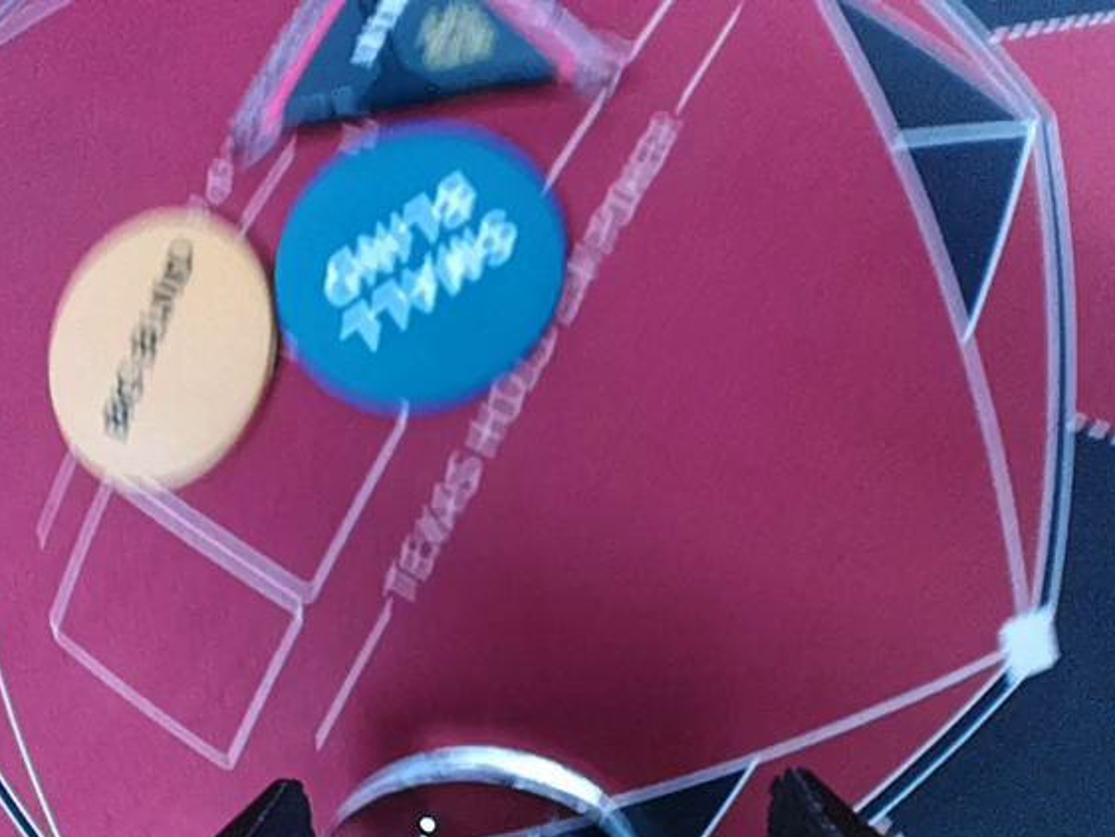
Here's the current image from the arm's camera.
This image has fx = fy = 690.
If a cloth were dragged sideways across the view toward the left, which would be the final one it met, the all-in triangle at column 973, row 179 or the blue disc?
the blue disc
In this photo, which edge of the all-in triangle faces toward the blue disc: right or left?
left
